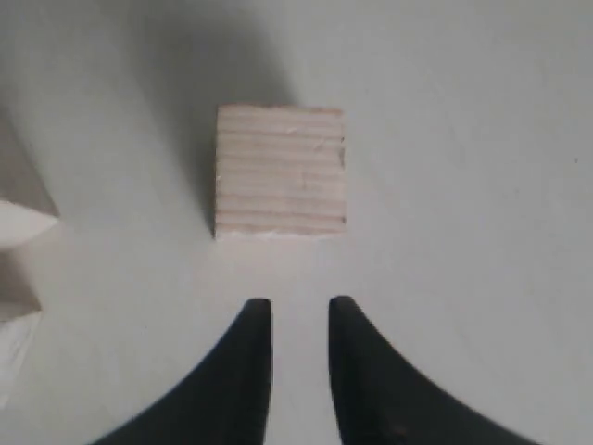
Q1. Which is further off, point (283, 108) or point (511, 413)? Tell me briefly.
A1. Point (511, 413) lies farther out.

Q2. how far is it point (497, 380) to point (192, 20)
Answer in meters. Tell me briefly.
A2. Estimated: 0.235 meters.

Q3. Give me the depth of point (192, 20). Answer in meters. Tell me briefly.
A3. Looks like 0.224 meters.

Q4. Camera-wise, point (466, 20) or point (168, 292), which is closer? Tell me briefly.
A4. Should be point (168, 292).

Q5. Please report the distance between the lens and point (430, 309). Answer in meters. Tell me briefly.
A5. 0.231 meters.

